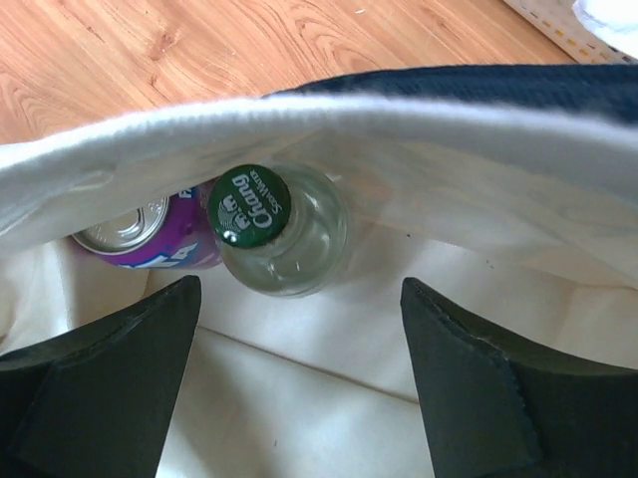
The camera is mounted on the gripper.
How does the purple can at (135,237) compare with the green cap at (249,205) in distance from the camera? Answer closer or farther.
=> farther
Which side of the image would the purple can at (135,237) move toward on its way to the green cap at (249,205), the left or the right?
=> right
